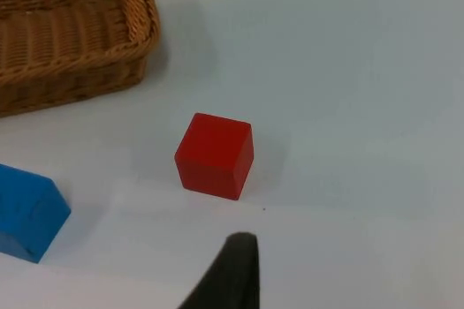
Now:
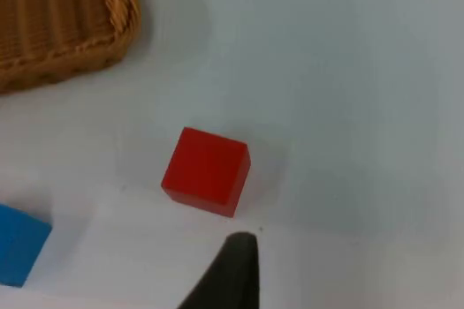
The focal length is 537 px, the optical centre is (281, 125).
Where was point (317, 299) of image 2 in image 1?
[320, 267]
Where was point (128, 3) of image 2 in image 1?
[150, 21]
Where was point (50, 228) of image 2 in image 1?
[69, 211]
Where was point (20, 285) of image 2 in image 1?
[37, 260]
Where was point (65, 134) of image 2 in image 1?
[87, 138]
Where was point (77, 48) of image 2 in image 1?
[106, 52]
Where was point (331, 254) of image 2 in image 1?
[331, 228]
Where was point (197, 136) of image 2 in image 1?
[207, 118]
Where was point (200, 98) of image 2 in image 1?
[208, 108]
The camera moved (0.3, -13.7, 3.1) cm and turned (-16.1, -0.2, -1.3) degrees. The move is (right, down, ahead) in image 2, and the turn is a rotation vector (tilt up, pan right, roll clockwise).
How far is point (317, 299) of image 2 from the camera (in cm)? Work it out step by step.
Same point in image 1: (320, 267)
Lens distortion: small
With the camera's turn undone = (320, 267) rotated by (16.1, 0.2, 1.3) degrees = (319, 114)
Parallax in y = 114 - 299 = -185 px
Pixels from centre = 114 - 125 = -11 px
Depth = (focal length * move down - pixels from centre * move ahead) / parallax = (537 * (-13.7) - (-11) * 3.1) / (-185) = (-7356.9 - (-34.1)) / (-185) = -7322.8 / (-185) = 39.6 cm
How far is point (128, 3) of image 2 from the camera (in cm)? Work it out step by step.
Same point in image 1: (150, 21)
Lens distortion: small
With the camera's turn undone = (150, 21) rotated by (16.1, 0.2, 1.3) degrees = (143, -153)
Parallax in y = -153 - 3 = -156 px
Pixels from centre = -153 - 125 = -278 px
Depth = (focal length * move down - pixels from centre * move ahead) / parallax = (537 * (-13.7) - (-278) * 3.1) / (-156) = (-7356.9 - (-861.8)) / (-156) = -6495.1 / (-156) = 41.6 cm
